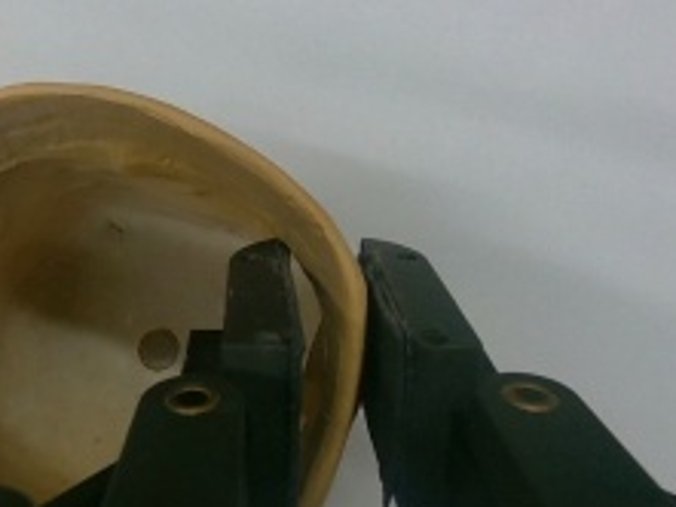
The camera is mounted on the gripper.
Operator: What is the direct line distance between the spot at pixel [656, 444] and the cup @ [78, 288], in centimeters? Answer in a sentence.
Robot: I get 12.8 cm.
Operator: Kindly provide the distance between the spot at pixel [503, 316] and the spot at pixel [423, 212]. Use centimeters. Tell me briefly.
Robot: About 3.2 cm, straight-line.
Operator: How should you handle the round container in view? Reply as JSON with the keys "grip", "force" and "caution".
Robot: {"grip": "pinch the wall near the rim, one finger inside and one outside", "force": "gentle but firm", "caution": "avoid knocking or dropping it, as it may be breakable"}
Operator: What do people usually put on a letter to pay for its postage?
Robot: A stamp
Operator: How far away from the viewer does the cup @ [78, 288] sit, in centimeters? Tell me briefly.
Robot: Maybe 12.8 cm.
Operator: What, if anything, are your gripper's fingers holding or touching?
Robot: They are on either side of the rim of a tan, round container.
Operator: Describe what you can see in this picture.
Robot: Two dark gripper fingers straddle the rim of a tan, hollow, rounded container with a round spot in its base, against a plain pale surface.
